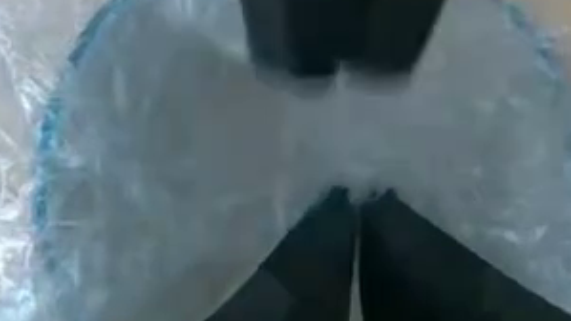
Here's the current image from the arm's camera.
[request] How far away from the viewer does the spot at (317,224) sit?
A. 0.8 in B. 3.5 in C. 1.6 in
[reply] B. 3.5 in
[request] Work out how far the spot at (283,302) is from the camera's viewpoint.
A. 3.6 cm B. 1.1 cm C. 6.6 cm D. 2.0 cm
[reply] C. 6.6 cm
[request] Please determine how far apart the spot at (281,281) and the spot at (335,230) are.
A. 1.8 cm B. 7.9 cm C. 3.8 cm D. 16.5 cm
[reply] A. 1.8 cm
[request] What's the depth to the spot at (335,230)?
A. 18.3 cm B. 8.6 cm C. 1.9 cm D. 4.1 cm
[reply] B. 8.6 cm
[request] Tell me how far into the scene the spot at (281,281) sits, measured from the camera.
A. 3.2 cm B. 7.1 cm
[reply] B. 7.1 cm
